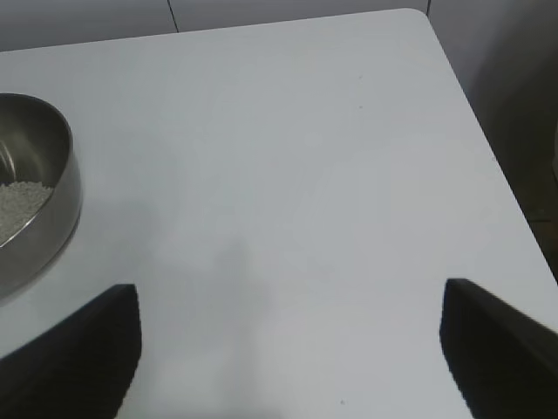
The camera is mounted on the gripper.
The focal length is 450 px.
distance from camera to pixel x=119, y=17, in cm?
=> about 65.0 cm
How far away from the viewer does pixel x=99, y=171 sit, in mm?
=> about 469 mm
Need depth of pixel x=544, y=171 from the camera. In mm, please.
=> about 1031 mm
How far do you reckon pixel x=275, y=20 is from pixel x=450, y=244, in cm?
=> about 43.2 cm
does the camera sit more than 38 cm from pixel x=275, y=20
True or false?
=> true
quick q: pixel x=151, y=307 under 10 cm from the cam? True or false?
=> false
